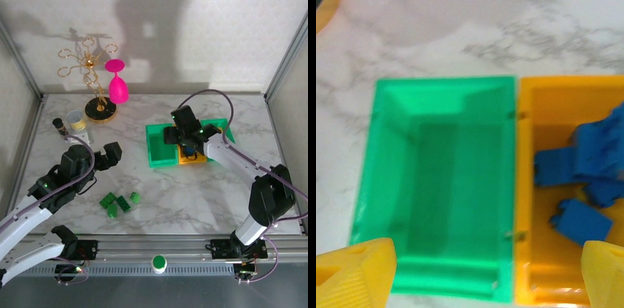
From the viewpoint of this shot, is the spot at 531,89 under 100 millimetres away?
Nope
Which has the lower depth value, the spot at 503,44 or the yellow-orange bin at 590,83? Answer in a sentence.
Between the spot at 503,44 and the yellow-orange bin at 590,83, the one that comes first in depth is the yellow-orange bin at 590,83.
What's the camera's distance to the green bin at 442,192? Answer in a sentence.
In camera coordinates, the green bin at 442,192 has a depth of 265 millimetres.
